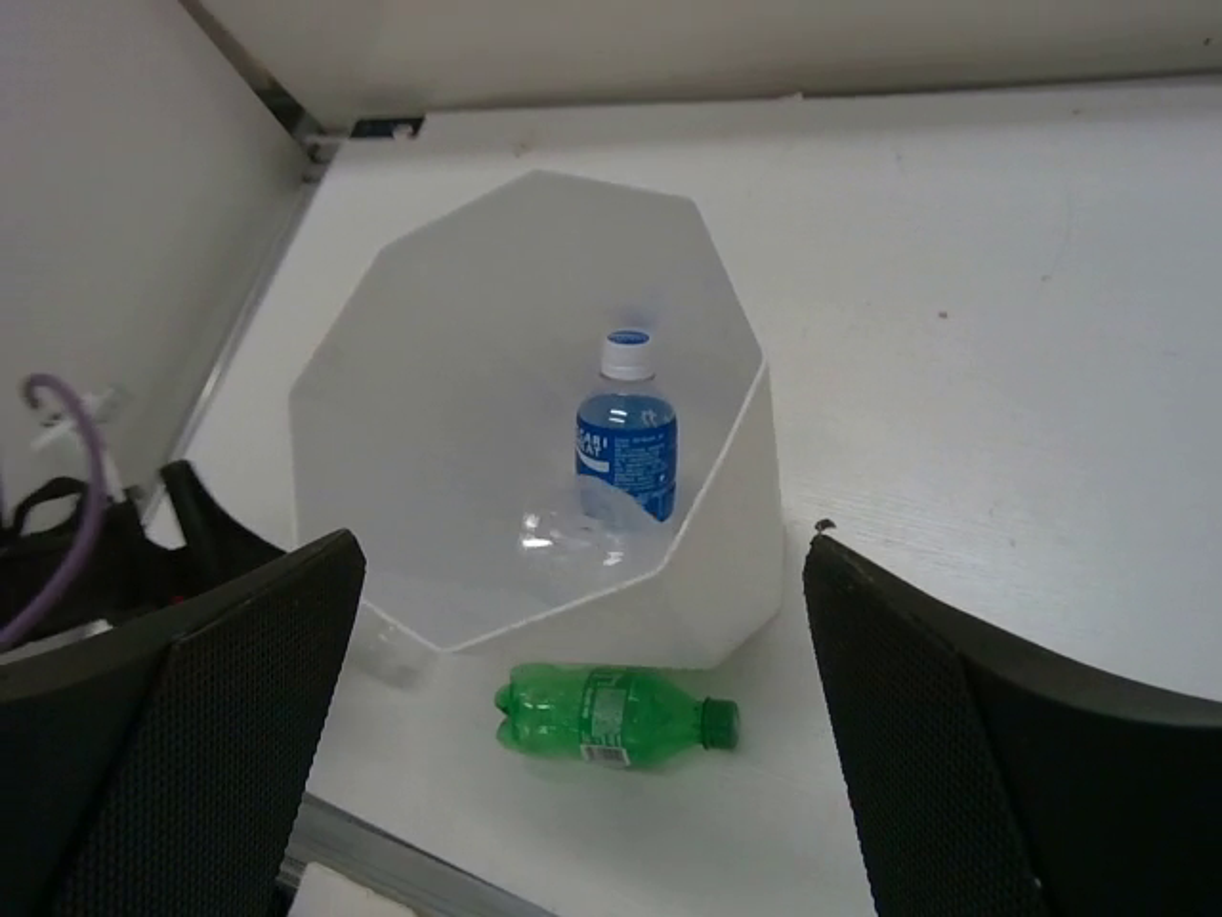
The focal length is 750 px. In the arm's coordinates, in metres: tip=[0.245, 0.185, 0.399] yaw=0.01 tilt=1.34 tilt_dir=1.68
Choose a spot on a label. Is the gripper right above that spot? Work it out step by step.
Label: pixel (634, 459)
Where the gripper would land: (816, 735)
Offset right in the picture ≈ -0.072 m
Offset up in the picture ≈ 0.140 m
Picture right, in the arm's axes = (cos(yaw), sin(yaw)) = (cos(0.01), sin(0.01)) = (1.000, 0.010)
Picture up, in the arm's axes = (-sin(yaw), cos(yaw)) = (-0.010, 1.000)
Move = offset right × picture right + offset up × picture up = -0.072 × (1.000, 0.010) + 0.140 × (-0.010, 1.000) = (-0.073, 0.139) m
Target = tip + move = (0.245, 0.185) + (-0.073, 0.139) = (0.172, 0.324) m
Distance to move = √((-0.073)² + 0.139²) = 0.157 m
Lined up (within 0.02 m)? 0.157 ≥ 0.02, so no
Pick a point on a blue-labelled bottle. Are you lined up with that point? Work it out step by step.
Blue-labelled bottle: pixel (625, 419)
Where the gripper would land: (816, 735)
Offset right in the picture ≈ -0.072 m
Offset up in the picture ≈ 0.160 m
Picture right, in the arm's axes = (cos(yaw), sin(yaw)) = (cos(0.01), sin(0.01)) = (1.000, 0.010)
Picture up, in the arm's axes = (-sin(yaw), cos(yaw)) = (-0.010, 1.000)
Move = offset right × picture right + offset up × picture up = -0.072 × (1.000, 0.010) + 0.160 × (-0.010, 1.000) = (-0.074, 0.159) m
Target = tip + move = (0.245, 0.185) + (-0.074, 0.159) = (0.171, 0.344) m
Distance to move = √((-0.074)² + 0.159²) = 0.175 m
Lined up (within 0.02 m)? 0.175 ≥ 0.02, so no
